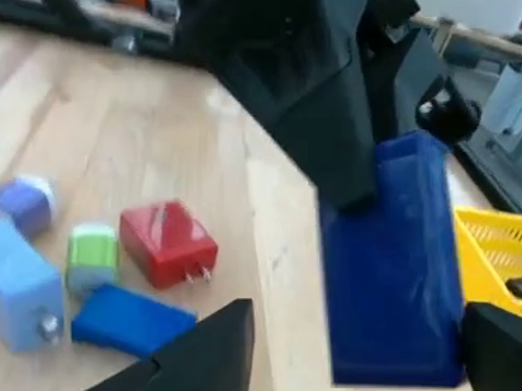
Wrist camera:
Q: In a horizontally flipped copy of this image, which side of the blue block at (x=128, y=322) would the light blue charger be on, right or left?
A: right
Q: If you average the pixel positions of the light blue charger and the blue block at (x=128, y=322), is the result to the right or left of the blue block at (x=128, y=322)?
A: left
